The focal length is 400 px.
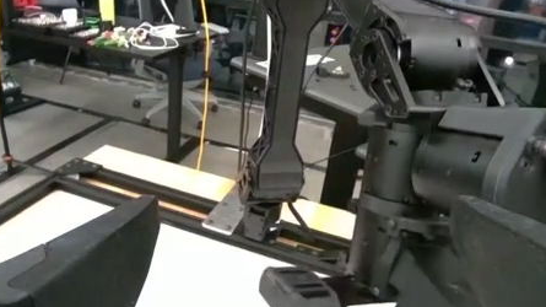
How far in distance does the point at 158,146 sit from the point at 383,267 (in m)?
2.547

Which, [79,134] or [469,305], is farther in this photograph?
[79,134]

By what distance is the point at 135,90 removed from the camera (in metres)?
3.468

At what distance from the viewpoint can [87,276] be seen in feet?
0.241

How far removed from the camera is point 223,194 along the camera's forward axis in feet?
2.347

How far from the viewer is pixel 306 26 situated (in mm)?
466

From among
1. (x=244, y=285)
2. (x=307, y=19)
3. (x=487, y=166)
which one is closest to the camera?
(x=487, y=166)

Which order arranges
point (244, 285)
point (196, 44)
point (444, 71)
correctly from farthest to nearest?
point (196, 44), point (244, 285), point (444, 71)

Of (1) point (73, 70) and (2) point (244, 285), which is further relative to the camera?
(1) point (73, 70)

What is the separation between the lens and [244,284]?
0.545 meters

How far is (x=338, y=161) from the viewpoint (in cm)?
90.0

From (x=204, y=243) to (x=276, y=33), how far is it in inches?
12.98

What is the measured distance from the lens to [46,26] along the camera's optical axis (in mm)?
2017

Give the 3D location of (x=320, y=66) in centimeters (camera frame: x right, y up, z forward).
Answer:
(12.3, 22.4, 102.3)

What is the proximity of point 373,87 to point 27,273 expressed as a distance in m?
0.236

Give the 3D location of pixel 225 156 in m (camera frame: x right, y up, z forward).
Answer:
(-0.317, -0.019, 2.625)

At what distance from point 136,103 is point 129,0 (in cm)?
82.1

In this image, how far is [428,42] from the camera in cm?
25.0

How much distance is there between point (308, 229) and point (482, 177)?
46.1 centimetres

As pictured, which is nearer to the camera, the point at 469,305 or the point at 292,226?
the point at 469,305

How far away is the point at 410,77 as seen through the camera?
248 mm

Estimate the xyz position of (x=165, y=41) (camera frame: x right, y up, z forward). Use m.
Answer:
(-0.574, 0.597, 2.079)

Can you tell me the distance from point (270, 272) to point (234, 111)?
3.066 m
